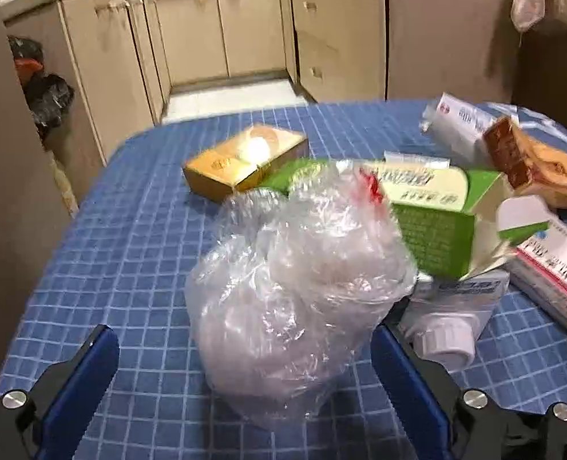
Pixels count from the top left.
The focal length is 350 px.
Please compare the spot at (182,164) and the spot at (138,57) and say which is nearer to the camera.
the spot at (182,164)

Which is farther from the spot the photo was taken from, the spot at (364,91) or the spot at (544,220)?
the spot at (364,91)

Which one is closer up, the spot at (414,212) or the spot at (155,360)?
the spot at (414,212)

